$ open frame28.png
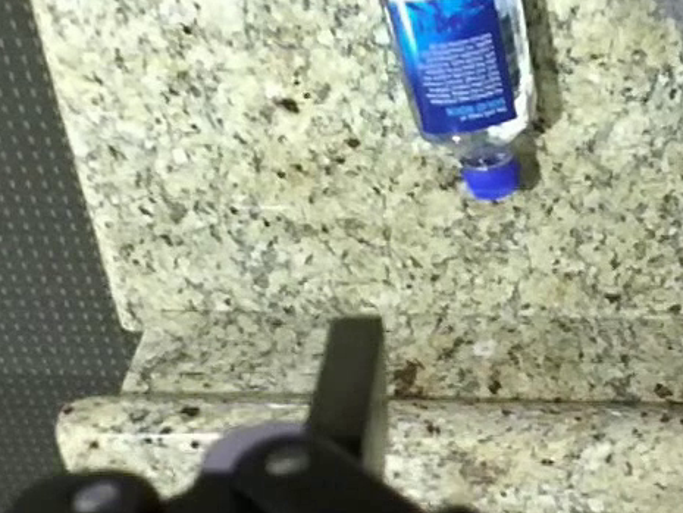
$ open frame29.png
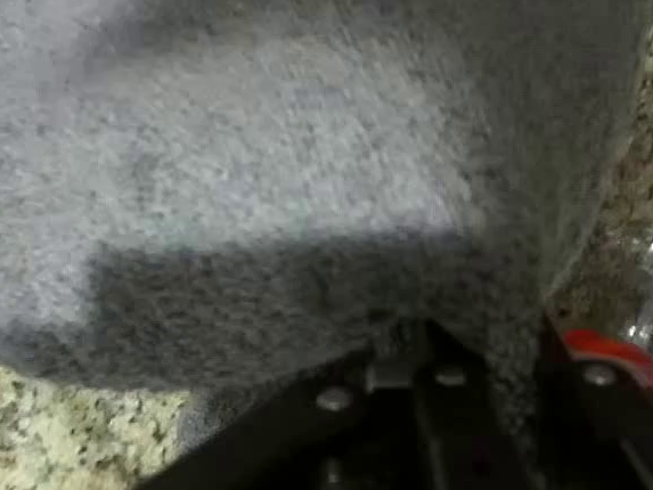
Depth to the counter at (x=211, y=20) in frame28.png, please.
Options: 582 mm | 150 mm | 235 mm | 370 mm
582 mm
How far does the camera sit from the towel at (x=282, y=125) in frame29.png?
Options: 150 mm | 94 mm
150 mm
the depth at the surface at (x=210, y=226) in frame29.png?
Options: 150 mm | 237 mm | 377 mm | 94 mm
150 mm
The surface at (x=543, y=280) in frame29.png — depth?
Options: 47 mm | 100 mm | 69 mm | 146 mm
146 mm
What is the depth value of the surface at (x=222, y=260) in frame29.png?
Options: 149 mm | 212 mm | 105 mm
149 mm
